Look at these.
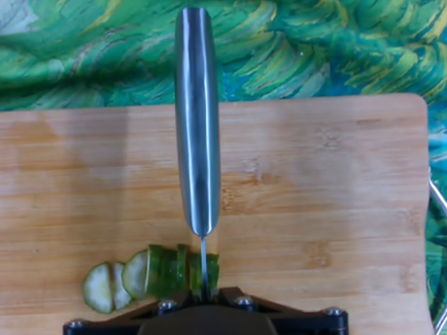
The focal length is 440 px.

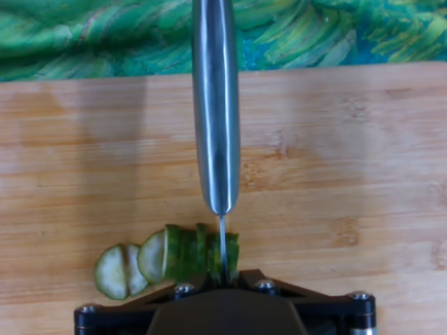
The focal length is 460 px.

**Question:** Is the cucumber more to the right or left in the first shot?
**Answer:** Left

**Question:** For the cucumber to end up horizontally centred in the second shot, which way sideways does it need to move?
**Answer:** Right

